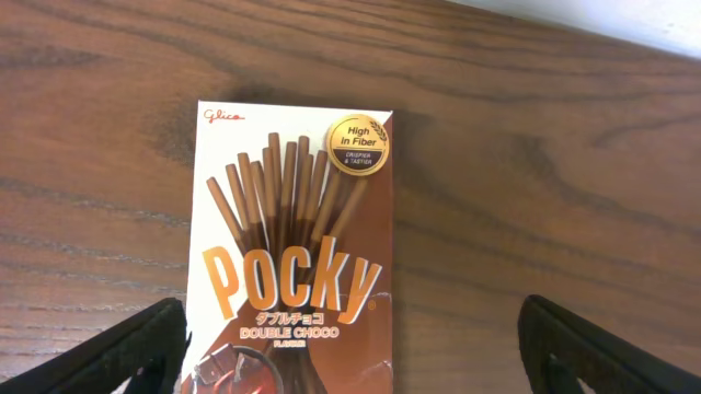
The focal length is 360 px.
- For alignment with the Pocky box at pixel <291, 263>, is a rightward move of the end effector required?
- No
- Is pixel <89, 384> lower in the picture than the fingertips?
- Yes.
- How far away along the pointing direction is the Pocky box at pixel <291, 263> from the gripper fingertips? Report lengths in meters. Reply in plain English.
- The approach depth from the fingertips to the Pocky box at pixel <291, 263> is about 0.037 m.
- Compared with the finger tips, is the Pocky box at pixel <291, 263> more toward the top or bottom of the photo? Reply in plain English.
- The Pocky box at pixel <291, 263> is closer to the top edge than the finger tips.
